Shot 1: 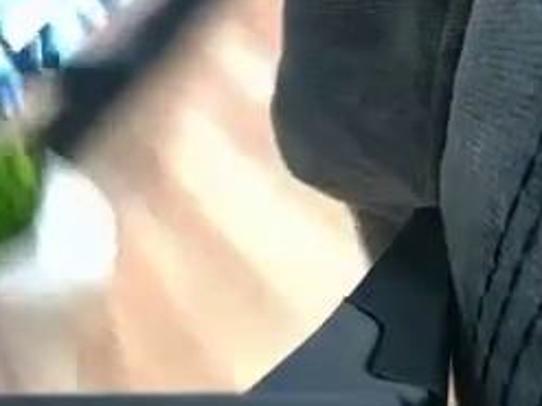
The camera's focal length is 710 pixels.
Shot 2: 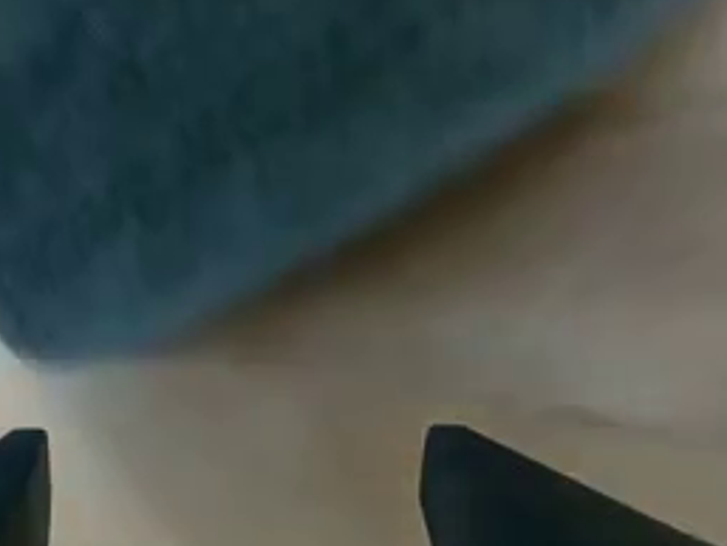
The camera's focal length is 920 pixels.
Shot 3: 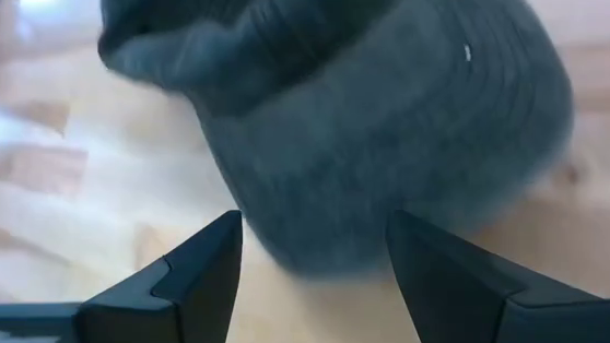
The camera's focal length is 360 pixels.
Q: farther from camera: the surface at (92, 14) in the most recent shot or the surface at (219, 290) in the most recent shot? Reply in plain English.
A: Measured from the camera, the farther of the surface at (92, 14) in the most recent shot and the surface at (219, 290) in the most recent shot is the surface at (92, 14) in the most recent shot.
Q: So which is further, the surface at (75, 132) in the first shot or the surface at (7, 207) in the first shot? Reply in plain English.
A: Given the surface at (75, 132) in the first shot and the surface at (7, 207) in the first shot, the farther one from the lens is the surface at (75, 132) in the first shot.
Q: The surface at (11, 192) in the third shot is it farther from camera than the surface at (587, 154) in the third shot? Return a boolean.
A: true
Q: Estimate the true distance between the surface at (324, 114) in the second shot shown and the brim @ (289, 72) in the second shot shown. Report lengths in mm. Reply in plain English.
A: The brim @ (289, 72) in the second shot shown lies at a distance from the surface at (324, 114) in the second shot shown of about 9 mm.
